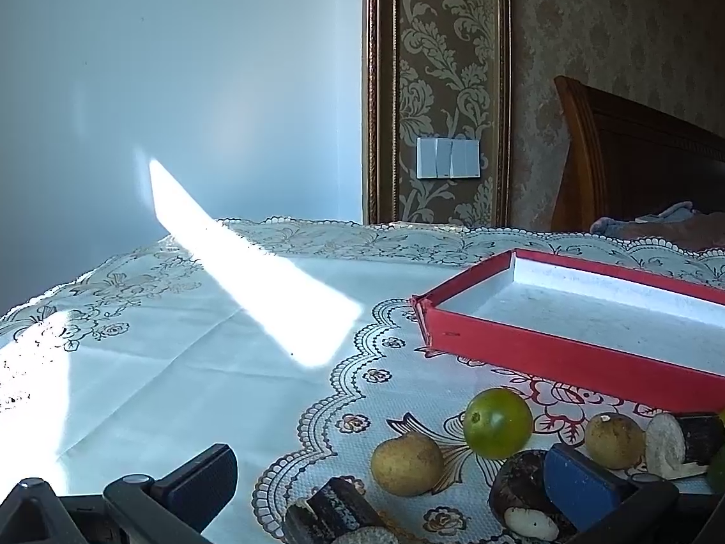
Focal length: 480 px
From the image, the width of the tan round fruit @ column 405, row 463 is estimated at 30 mm.
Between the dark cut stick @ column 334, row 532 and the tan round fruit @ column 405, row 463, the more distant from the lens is the tan round fruit.
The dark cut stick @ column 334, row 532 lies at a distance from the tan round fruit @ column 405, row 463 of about 55 mm.
